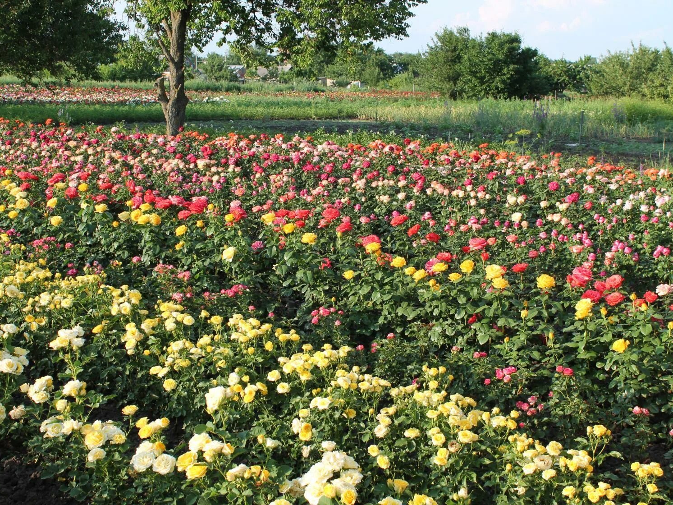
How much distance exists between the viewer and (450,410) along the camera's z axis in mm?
2351

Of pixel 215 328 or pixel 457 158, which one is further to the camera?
pixel 457 158

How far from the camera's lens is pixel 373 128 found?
50.0 feet

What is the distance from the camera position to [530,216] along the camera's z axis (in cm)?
583

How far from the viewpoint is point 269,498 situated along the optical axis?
6.61 feet

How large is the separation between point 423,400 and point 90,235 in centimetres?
343

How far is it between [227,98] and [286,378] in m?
28.3

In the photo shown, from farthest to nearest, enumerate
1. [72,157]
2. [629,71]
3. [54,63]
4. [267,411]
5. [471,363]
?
[629,71] → [54,63] → [72,157] → [471,363] → [267,411]

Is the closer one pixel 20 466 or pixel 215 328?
pixel 20 466

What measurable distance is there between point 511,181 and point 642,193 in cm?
125

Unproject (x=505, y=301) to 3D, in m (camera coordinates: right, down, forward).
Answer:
(0.91, 0.27, 3.42)

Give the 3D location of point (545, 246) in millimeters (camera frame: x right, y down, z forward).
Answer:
(1483, -43, 4525)

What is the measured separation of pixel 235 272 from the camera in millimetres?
4301

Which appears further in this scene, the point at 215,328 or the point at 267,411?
the point at 215,328

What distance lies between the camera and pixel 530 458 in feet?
7.21

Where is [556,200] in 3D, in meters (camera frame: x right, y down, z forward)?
(1.99, -0.47, 5.77)

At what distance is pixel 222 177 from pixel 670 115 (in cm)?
1583

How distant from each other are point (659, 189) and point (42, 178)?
596 centimetres

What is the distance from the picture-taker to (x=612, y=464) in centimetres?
286

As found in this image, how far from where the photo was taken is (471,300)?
351cm

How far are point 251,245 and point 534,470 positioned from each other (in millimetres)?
2684

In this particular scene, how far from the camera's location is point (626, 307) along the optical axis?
3231mm

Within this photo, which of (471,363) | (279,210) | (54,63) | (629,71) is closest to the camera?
(471,363)
